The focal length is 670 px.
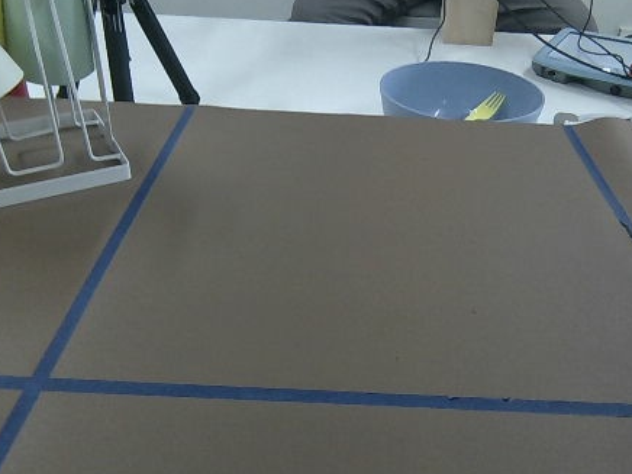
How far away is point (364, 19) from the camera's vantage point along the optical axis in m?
1.401

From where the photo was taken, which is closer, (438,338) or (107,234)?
(438,338)

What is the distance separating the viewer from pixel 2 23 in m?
0.531

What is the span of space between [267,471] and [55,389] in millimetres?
133

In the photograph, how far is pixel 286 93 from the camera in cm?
102.9

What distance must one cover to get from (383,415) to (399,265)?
141 mm

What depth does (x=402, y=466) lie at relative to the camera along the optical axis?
0.343 metres

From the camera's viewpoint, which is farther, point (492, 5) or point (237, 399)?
point (492, 5)

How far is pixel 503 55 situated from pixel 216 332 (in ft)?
3.120

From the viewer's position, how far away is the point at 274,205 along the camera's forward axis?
554 millimetres

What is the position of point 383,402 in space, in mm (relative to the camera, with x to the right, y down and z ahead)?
(38, 93, 378)

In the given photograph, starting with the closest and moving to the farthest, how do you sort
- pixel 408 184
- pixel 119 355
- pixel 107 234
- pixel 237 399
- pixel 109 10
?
pixel 237 399 < pixel 119 355 < pixel 107 234 < pixel 408 184 < pixel 109 10

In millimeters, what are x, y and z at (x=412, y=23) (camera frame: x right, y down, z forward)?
(213, -471, 1475)

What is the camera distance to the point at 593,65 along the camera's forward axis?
1072 millimetres

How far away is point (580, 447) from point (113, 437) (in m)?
0.246

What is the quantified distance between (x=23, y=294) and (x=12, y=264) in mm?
38

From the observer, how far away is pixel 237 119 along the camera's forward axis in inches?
27.18

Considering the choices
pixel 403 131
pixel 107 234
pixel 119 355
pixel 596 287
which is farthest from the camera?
pixel 403 131

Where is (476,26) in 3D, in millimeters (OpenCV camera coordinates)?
(294, -386, 1221)

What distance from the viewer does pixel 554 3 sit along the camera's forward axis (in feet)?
4.599

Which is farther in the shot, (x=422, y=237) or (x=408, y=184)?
(x=408, y=184)

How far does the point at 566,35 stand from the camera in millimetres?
1208

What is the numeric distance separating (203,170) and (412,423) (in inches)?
12.71
